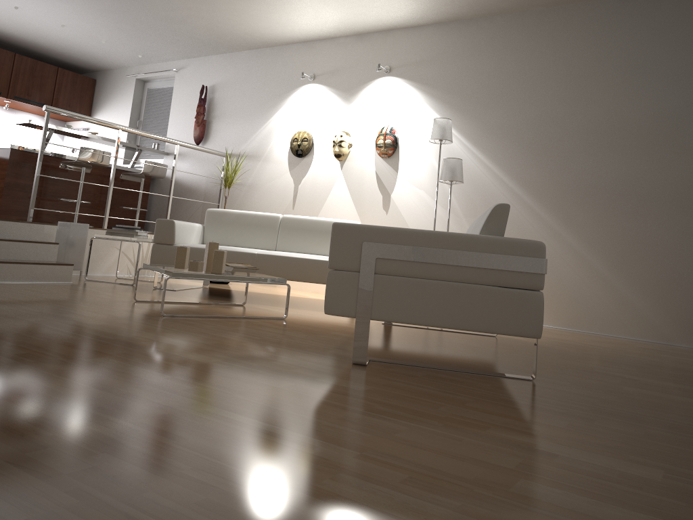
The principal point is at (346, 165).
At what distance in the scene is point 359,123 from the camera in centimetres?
626

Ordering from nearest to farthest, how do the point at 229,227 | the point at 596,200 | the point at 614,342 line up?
the point at 614,342 → the point at 596,200 → the point at 229,227

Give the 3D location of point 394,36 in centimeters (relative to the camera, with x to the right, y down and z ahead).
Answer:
(50, -135, 621)

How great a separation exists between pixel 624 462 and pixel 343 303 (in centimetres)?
123

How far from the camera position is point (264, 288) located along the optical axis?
239 inches

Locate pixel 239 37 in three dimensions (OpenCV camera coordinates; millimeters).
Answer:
(-1246, -1490, 6928)

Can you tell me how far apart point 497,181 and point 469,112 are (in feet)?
2.36

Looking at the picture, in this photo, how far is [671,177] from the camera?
459 cm

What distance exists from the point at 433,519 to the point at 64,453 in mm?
739

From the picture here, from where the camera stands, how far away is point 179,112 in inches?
309

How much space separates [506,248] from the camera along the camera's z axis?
243 cm

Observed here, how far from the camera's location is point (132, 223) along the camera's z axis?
759 centimetres

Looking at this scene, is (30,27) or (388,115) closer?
(388,115)

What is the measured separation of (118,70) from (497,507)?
343 inches

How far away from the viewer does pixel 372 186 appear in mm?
6041

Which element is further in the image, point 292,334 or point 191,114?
point 191,114

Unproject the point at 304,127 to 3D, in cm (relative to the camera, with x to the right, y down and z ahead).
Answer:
(-48, -42, 666)

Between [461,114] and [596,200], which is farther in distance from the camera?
[461,114]

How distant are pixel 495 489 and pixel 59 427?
0.97 meters

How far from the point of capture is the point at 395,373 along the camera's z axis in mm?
2344

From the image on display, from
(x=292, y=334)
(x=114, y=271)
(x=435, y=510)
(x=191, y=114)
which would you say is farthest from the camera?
(x=191, y=114)

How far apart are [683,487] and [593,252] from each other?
3.66m

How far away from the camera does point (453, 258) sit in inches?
96.4
